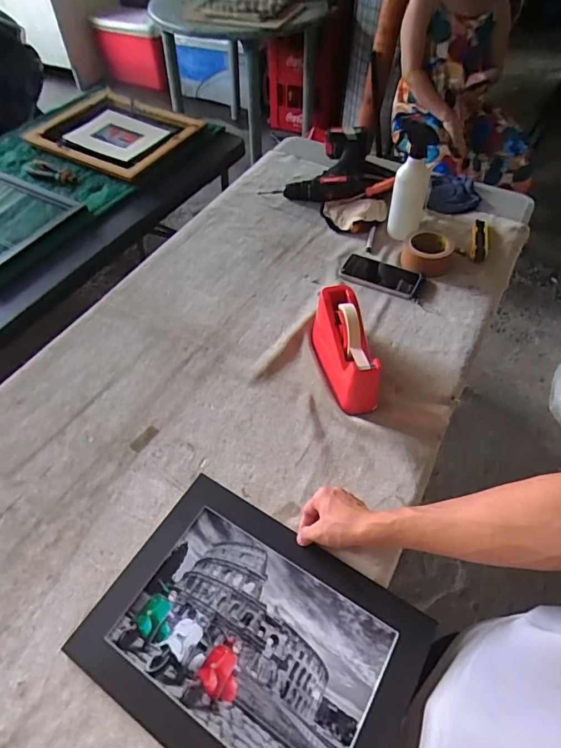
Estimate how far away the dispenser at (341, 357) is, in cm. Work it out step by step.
Opposite edges: (323, 287), (369, 413)
Real span parallel to the image plane ≈ 22.6 cm
Span in the image = √((369 − 323)² + (413 − 287)²) = 134 px
Focal length ≈ 440 px
Depth = focal length × real span / span in the image = 440 × 22.6 / 134 = 74.2 cm
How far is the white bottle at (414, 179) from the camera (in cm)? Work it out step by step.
Opposite edges: (424, 123), (400, 242)
Real span parallel to the image plane ≈ 26.0 cm
Span in the image = √((424 − 400)² + (242 − 123)²) = 121 px
Depth = focal length × real span / span in the image = 440 × 26.0 / 121 = 94.5 cm
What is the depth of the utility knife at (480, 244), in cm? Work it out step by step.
Opposite edges: (480, 219), (477, 263)
Real span parallel to the image plane ≈ 9.8 cm
Span in the image = √((480 − 477)² + (263 − 219)²) = 44 px
Depth = focal length × real span / span in the image = 440 × 9.8 / 44 = 98.0 cm
